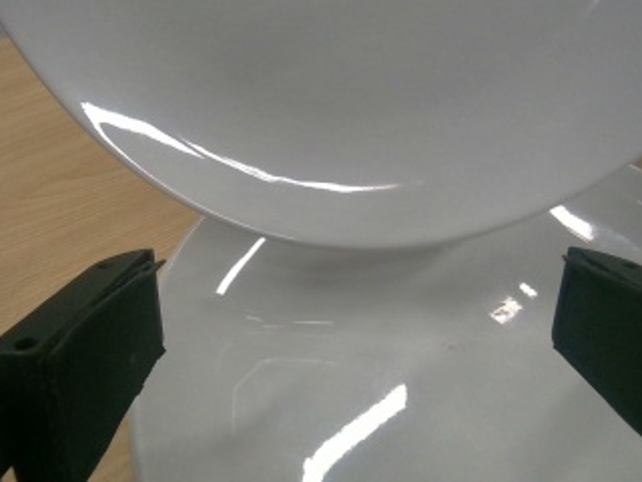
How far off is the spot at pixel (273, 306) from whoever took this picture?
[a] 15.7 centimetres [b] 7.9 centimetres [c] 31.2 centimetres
a
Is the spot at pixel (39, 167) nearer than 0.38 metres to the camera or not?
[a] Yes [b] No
a
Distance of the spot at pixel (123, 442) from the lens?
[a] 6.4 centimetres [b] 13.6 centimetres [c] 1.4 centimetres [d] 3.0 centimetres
b
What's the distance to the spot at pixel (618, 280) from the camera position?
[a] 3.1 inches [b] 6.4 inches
a
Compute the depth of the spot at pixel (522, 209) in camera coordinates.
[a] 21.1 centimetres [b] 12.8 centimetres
b
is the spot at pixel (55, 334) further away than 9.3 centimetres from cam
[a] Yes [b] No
b
